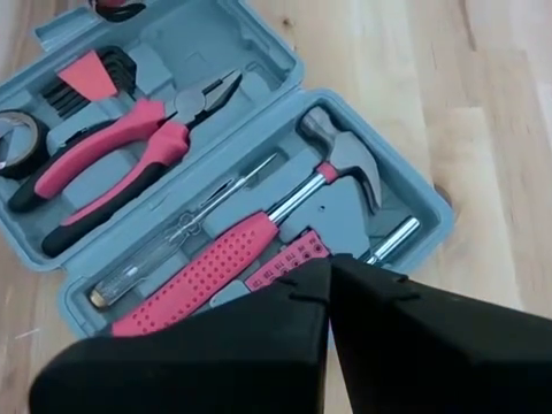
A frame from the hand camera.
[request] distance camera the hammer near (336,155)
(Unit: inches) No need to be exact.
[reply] About 9 in.
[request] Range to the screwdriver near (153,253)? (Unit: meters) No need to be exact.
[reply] The camera is 0.22 m from the screwdriver near (153,253).
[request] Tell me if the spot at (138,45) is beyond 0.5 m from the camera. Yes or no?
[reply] No.
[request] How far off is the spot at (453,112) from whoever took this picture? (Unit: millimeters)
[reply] 260 mm from the camera.
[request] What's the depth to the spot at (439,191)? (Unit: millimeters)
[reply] 244 mm.
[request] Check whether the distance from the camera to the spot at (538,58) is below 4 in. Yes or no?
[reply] No.
